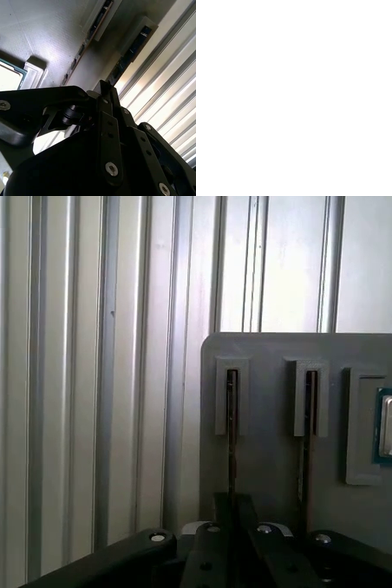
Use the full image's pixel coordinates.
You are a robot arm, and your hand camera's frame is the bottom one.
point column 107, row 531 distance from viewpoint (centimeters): 19.5
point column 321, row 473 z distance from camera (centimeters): 17.4
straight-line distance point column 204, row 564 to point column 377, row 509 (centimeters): 12.5
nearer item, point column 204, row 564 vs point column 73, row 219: point column 204, row 564
